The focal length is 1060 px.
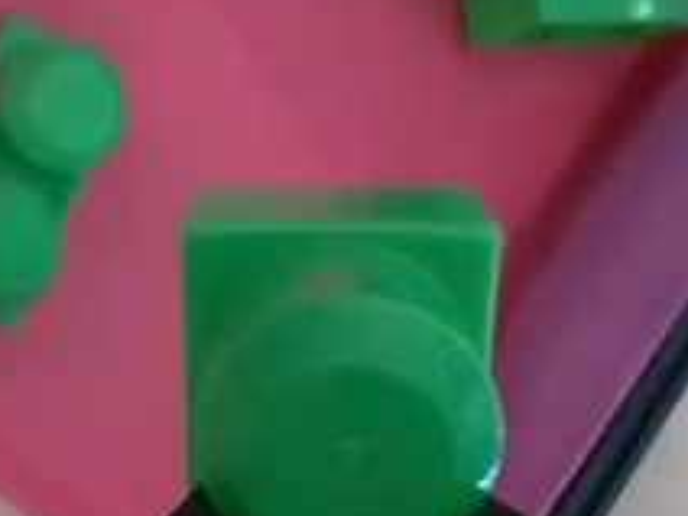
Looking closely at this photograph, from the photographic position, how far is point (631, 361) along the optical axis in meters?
0.27

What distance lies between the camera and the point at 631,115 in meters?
0.33

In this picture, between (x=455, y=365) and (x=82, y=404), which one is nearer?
(x=455, y=365)

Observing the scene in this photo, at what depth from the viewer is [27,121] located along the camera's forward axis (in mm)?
202

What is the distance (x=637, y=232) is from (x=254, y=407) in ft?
0.75

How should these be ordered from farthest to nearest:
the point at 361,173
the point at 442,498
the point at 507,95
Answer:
the point at 507,95 → the point at 361,173 → the point at 442,498

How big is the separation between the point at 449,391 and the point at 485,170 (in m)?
0.23

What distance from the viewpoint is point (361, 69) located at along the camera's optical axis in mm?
289

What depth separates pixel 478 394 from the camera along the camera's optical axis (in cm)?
9.2

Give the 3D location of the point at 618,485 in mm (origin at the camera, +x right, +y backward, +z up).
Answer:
(89, -349, -75)

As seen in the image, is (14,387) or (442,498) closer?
(442,498)

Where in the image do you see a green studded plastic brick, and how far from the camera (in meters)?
(339,420), 0.088 meters

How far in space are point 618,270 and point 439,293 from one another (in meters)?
0.20

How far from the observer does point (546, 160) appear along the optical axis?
1.065 feet

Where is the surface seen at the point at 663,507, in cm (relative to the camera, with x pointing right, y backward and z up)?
(11.2, -38.0, -8.9)

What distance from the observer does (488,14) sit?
0.971 ft

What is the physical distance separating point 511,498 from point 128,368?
0.10 metres

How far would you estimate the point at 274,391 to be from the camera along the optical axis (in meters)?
0.09
